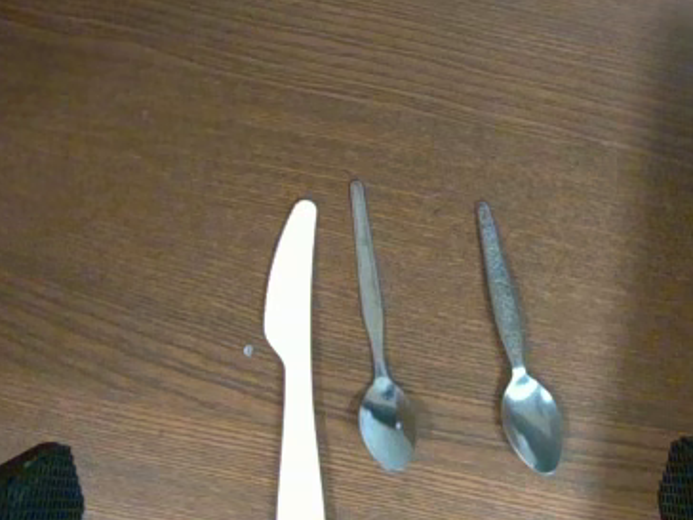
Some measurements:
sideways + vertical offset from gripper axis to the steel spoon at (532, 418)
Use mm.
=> 76mm right and 128mm down
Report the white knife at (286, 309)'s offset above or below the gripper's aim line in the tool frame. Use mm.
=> 85mm down
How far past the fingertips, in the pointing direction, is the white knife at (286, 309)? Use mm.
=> 191mm
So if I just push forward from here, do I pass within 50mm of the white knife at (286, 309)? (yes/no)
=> no
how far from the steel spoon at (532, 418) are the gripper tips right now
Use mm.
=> 221mm
